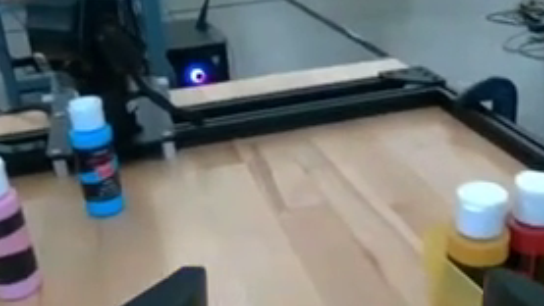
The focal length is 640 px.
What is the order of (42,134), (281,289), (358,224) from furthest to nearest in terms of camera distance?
(42,134) → (358,224) → (281,289)

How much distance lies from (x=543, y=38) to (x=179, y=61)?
2.47m

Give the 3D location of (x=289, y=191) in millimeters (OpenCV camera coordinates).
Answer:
(16, 35, 571)

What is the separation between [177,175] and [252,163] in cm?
7.3

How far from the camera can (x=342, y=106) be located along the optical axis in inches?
28.00

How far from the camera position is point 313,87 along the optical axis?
769 millimetres

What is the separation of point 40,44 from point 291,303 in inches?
13.85

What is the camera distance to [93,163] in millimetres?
534

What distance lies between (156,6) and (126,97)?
1337mm

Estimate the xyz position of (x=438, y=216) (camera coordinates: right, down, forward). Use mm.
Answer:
(136, 52, 514)

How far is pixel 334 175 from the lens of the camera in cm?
59.4

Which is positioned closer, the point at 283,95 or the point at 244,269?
the point at 244,269

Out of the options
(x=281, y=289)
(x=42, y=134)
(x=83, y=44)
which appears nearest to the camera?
(x=281, y=289)

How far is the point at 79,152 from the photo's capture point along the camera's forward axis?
53.3cm

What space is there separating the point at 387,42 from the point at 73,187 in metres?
3.52

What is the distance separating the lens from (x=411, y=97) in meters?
0.73

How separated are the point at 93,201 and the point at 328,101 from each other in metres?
0.30

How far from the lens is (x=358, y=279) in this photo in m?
0.44

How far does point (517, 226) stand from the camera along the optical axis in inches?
13.80

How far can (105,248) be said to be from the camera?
0.51 metres

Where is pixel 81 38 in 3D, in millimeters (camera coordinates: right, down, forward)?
(-172, -104, 591)

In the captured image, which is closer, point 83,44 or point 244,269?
point 244,269
